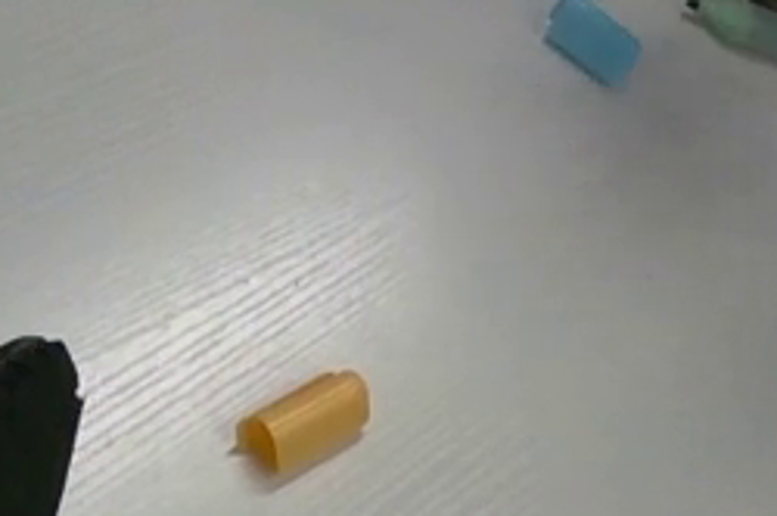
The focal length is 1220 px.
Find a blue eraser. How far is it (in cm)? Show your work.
Position in the image: (582, 32)
Edges: (554, 11), (632, 68)
Size in the image = √((632 − 554)² + (68 − 11)²) = 97 px
Real size ≈ 4.3 cm
Distance from the camera = focal length × real size ÷ size in the image = 1220 × 4.3 ÷ 97 = 54.1 cm
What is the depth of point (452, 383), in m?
0.445
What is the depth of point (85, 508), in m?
0.380
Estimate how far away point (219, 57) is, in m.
0.483
